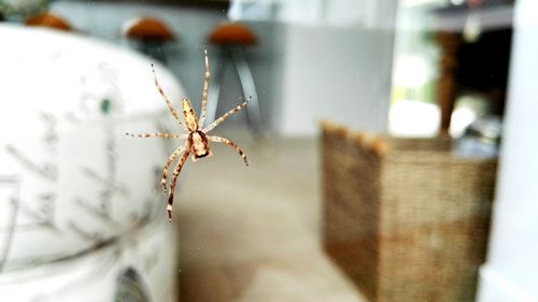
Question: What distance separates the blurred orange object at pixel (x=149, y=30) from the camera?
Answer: The blurred orange object at pixel (x=149, y=30) has a depth from the camera of 4792 mm.

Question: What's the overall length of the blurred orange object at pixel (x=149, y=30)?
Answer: In real life, the blurred orange object at pixel (x=149, y=30) is about 370 mm long.

